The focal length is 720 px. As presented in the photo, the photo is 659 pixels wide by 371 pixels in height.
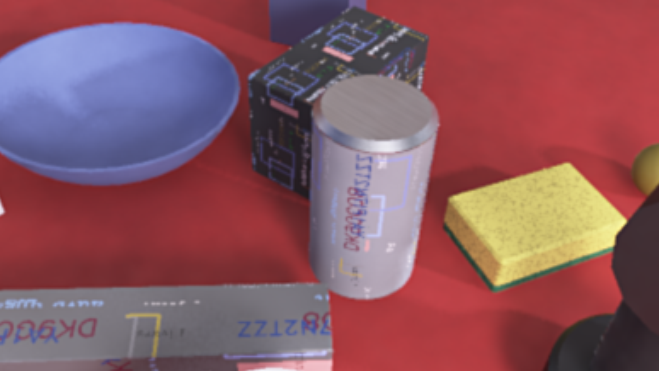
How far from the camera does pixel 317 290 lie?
390mm

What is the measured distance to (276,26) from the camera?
0.641 metres

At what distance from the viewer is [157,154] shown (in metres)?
0.527

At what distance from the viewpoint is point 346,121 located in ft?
1.205

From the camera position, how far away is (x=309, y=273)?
452 millimetres

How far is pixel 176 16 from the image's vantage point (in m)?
0.680

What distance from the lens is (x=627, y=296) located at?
288 mm

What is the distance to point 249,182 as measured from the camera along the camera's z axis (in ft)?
1.684

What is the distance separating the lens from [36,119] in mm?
537
